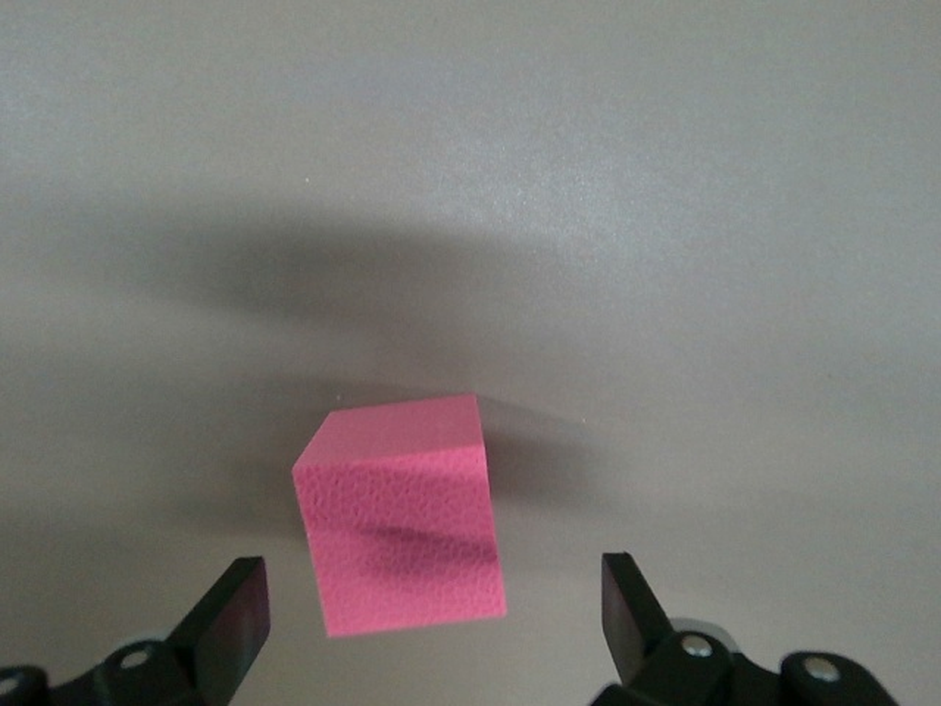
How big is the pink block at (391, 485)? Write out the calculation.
Real size ≈ 7.8 cm
Edge pixels: (381, 406), (411, 626)
Size in pixels = √((411 - 381)² + (626 - 406)²) = 222 px
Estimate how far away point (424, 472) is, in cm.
17.3
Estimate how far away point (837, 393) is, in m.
0.230
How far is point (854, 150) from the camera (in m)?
0.209
